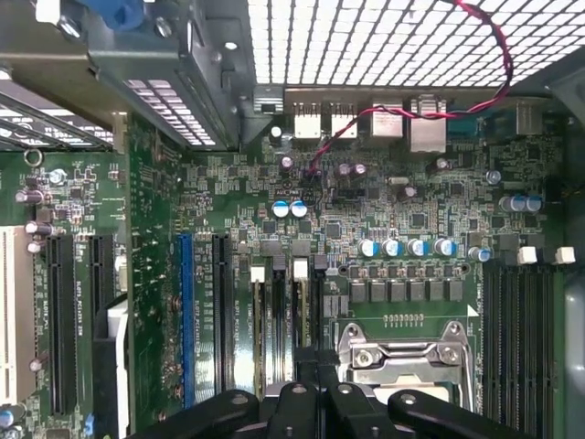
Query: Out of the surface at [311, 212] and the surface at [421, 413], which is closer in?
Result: the surface at [421, 413]
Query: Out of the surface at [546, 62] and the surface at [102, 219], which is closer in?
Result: the surface at [546, 62]
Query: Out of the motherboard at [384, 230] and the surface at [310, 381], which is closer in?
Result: the surface at [310, 381]
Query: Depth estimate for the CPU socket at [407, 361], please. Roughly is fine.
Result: 190 millimetres
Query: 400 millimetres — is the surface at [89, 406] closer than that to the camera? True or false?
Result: true
